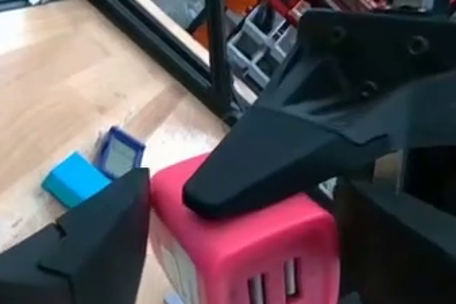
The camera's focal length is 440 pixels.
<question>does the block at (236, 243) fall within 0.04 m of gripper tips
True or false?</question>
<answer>true</answer>
